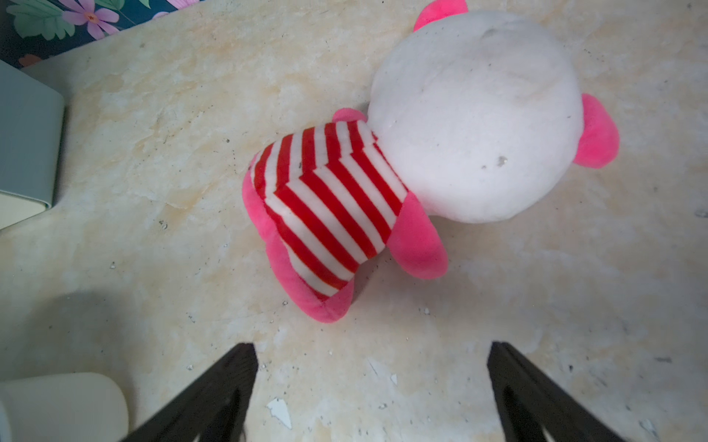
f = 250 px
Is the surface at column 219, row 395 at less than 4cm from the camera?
no

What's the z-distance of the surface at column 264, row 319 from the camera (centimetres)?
Somewhere near 17.8cm.

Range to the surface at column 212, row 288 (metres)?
I'd estimate 0.192m.

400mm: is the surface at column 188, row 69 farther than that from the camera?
no

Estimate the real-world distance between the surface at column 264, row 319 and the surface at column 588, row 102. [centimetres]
About 22.8cm.

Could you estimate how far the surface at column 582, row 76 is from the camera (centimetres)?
About 18.7cm.

